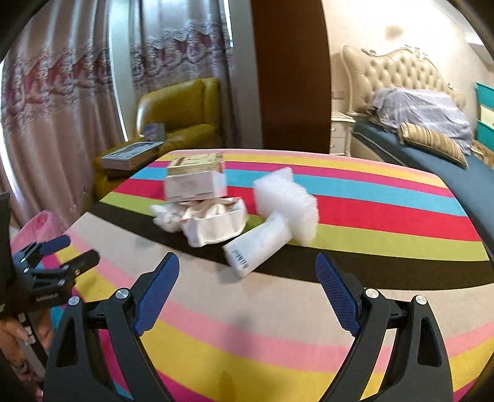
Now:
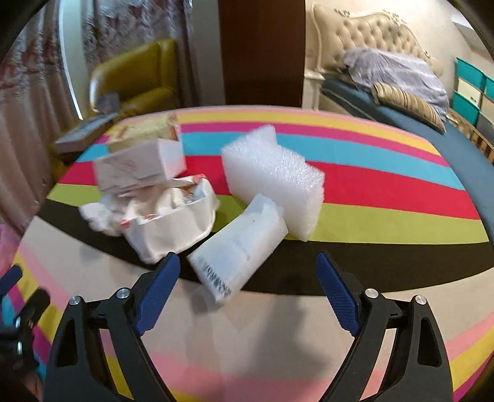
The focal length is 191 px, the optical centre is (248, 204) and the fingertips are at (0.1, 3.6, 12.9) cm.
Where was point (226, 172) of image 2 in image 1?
[255, 199]
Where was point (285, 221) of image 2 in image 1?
[290, 228]
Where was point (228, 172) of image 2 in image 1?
[257, 199]
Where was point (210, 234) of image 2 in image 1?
[240, 234]
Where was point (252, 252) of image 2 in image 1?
[266, 243]
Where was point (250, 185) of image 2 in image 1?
[270, 206]
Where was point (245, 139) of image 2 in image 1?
[270, 177]
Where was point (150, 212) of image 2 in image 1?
[201, 216]
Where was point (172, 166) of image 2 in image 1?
[219, 189]
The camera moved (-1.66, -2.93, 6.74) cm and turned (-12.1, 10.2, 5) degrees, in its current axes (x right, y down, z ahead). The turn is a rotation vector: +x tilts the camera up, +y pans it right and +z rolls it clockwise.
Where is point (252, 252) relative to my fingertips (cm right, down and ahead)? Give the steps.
Same point in image 1: (266, 243)
Lens distortion: small
Without the rotation = (266, 243) rotated by (12.1, -10.2, -5) degrees = (233, 202)
Shift in y = 202 - 252 = -50 px
Pixels from centre = 202 - 204 = -2 px
Depth = (focal length * move down - pixels from centre * move ahead) / shift = (191 * (-2.93) - (-2) * 6.74) / (-50) = (-559.63 - (-13.48)) / (-50) = -546.15 / (-50) = 10.9 cm
Right of the camera = (x - centre x) * depth / focal length = (252 - 248) * 10.9 / 191 = 0.2 cm
Down from the camera = (y - centre y) * depth / focal length = (252 - 204) * 10.9 / 191 = 2.7 cm
Offset = (right, down, depth) - fingertips = (0.2, 2.7, 10.9) - (0.1, 3.6, 12.9) = (0.1, -0.9, -2.0) cm
Would the fingertips close on that exact spot? maybe
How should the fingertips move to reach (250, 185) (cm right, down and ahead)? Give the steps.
Same point in image 1: (270, 206)
Lens distortion: small
Without the rotation = (270, 206) rotated by (12.1, -10.2, -5) degrees = (234, 165)
Shift in y = 165 - 185 = -20 px
Pixels from centre = 165 - 204 = -39 px
Depth = (focal length * move down - pixels from centre * move ahead) / shift = (191 * (-2.93) - (-39) * 6.74) / (-20) = (-559.63 - (-262.86)) / (-20) = -296.77 / (-20) = 14.8 cm
Right of the camera = (x - centre x) * depth / focal length = (250 - 248) * 14.8 / 191 = 0.2 cm
Down from the camera = (y - centre y) * depth / focal length = (185 - 204) * 14.8 / 191 = -1.5 cm
Offset = (right, down, depth) - fingertips = (0.2, -1.5, 14.8) - (0.1, 3.6, 12.9) = (0.1, -5.1, 1.9) cm
Would the fingertips close on that exact spot? no
